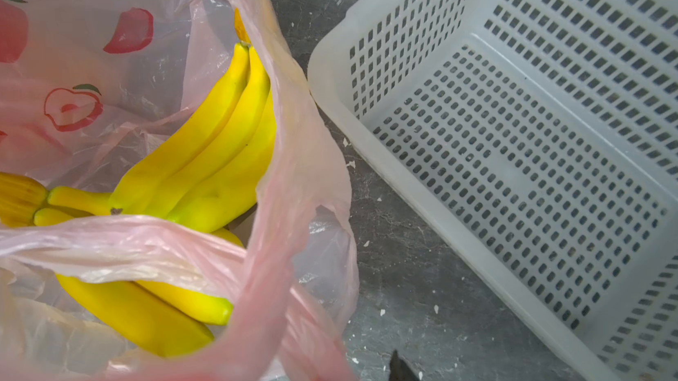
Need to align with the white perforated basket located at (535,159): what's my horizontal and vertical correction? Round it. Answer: right by 9 inches, up by 0 inches
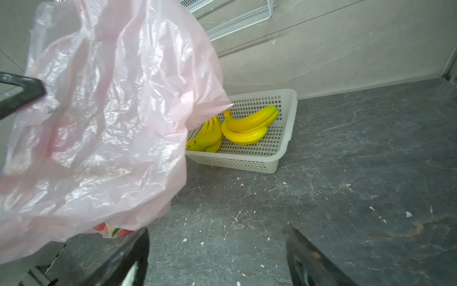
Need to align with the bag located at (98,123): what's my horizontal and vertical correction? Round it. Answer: left by 5 inches, up by 1 inch
